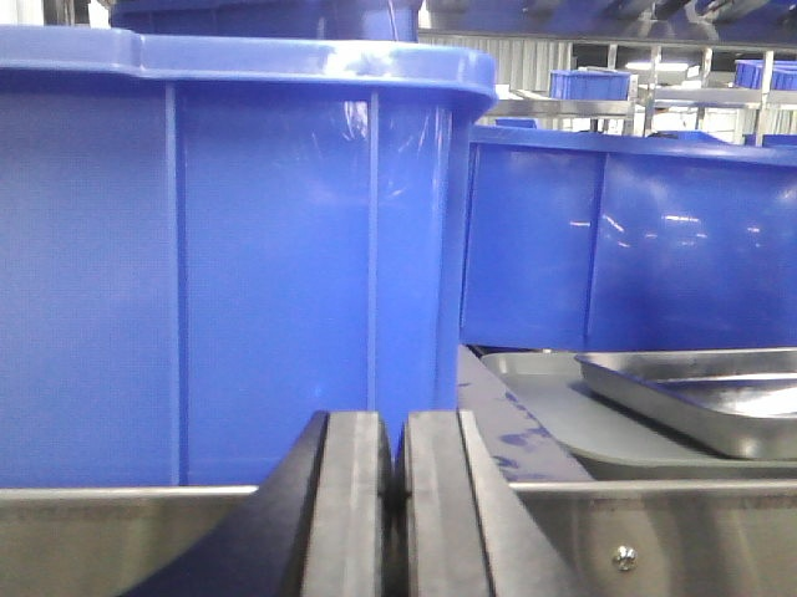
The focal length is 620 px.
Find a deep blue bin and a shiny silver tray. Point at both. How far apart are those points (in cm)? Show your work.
Deep blue bin: at (233, 212), depth ≈ 22.7 cm
Shiny silver tray: at (729, 398), depth ≈ 42.8 cm
Gap across the image ≈ 31.2 cm
Depth gap = 42.8 − 22.7 = 20.1 cm
Straight-line distance = √(gap across the image² + depth gap²) = √(31.2² + 20.1²) = 37.1 cm
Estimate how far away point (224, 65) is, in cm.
21.0
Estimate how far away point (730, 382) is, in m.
0.457
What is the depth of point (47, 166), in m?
0.219
